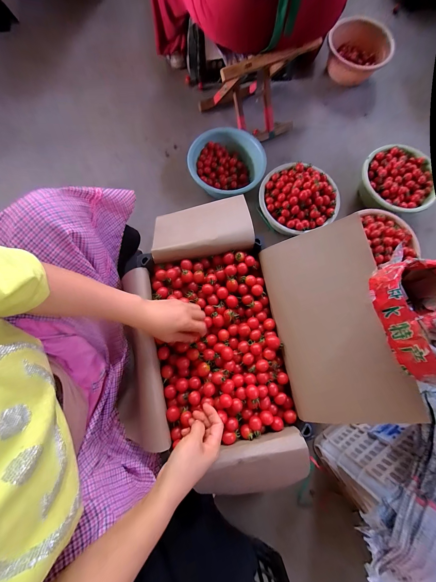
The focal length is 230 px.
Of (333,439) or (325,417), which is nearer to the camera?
(325,417)

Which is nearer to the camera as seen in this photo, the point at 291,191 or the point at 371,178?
the point at 291,191

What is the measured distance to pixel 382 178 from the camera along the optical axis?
78.3 centimetres

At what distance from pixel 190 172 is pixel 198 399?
2.237ft

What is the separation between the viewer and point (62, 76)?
101.7cm

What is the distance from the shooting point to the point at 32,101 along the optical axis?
1.010m

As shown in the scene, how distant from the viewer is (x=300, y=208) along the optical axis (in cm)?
73.9

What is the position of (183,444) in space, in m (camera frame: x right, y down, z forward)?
(-0.048, 0.216, 0.327)

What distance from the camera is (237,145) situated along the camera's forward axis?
0.833 metres

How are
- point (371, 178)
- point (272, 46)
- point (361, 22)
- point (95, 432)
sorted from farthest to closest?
point (361, 22)
point (371, 178)
point (272, 46)
point (95, 432)

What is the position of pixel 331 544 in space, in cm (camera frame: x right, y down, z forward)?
(29.9, 66.6, 61.0)

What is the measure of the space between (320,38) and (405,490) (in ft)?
3.528

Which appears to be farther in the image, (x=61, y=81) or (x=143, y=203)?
(x=61, y=81)

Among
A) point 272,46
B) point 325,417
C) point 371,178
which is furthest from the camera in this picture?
point 371,178

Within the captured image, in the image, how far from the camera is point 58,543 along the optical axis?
23.0 centimetres

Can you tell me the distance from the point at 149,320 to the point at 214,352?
0.156 m

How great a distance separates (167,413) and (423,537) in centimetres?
46.0

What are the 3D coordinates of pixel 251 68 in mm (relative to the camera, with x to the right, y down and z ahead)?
(92, -613, 640)

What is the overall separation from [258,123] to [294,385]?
97.8 centimetres

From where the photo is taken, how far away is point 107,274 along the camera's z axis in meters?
0.469

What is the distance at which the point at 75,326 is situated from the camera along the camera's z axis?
0.426 m

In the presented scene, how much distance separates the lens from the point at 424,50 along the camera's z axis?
1003mm

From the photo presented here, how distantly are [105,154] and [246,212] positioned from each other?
2.549 feet
